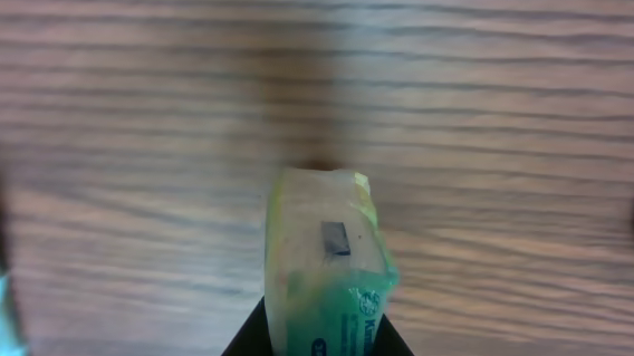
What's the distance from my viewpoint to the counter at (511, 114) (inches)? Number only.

5.5

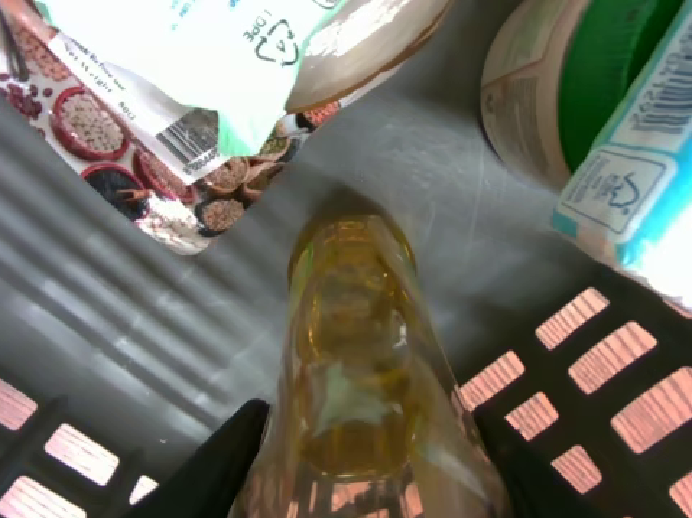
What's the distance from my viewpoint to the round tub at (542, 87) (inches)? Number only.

4.2

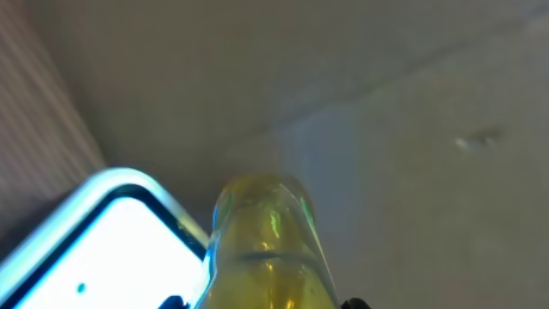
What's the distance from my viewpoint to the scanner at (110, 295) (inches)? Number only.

6.3

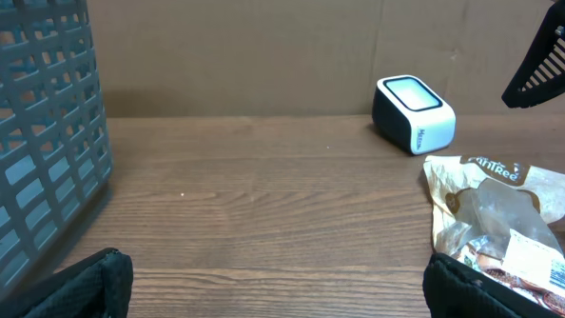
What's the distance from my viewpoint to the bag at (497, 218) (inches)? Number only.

11.5

